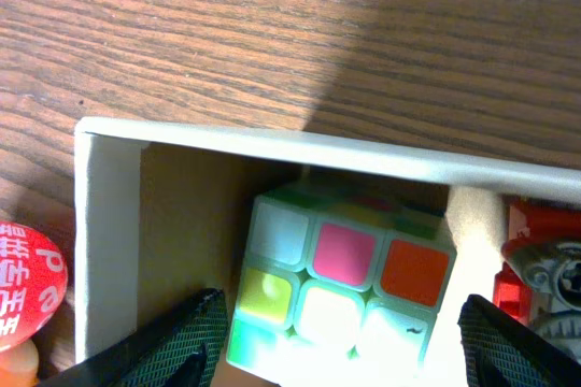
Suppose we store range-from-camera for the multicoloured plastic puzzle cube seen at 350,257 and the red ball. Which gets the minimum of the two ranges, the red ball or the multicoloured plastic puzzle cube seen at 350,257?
The multicoloured plastic puzzle cube
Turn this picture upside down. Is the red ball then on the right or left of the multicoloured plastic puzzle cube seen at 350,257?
Right
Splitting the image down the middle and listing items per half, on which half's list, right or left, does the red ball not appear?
Right
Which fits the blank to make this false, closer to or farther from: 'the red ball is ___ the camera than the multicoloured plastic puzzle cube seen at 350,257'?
Closer to
